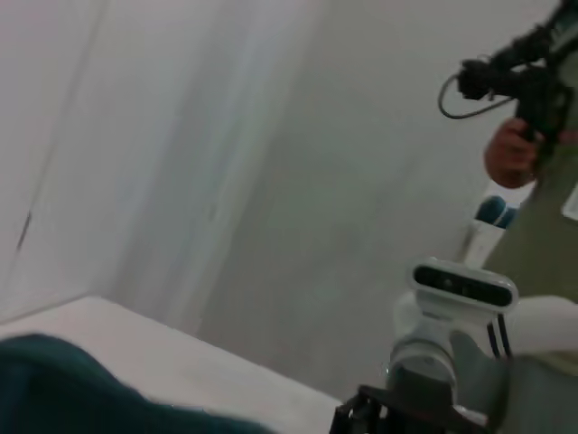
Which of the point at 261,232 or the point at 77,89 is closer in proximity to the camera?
the point at 77,89

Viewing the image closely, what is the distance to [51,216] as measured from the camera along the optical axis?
0.668m

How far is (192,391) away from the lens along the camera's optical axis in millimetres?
709

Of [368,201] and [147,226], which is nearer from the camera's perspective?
[147,226]

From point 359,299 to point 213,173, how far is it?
67.3cm

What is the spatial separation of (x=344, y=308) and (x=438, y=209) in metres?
0.402

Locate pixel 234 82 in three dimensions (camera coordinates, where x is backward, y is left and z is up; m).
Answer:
(-1.072, 0.095, 0.266)

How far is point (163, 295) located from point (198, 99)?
0.470 meters

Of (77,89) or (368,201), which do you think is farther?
(368,201)

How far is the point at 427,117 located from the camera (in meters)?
1.594

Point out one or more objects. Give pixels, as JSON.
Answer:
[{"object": "person", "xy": [533, 154]}]

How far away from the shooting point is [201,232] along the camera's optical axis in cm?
128.0

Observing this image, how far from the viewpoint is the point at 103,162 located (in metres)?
0.726

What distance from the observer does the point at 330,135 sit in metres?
1.598

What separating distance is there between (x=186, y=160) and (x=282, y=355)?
2.739ft

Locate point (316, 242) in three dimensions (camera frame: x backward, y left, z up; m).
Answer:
(-1.614, -0.098, -0.069)

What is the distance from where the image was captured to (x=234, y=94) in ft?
3.619

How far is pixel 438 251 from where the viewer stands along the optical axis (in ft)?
5.339
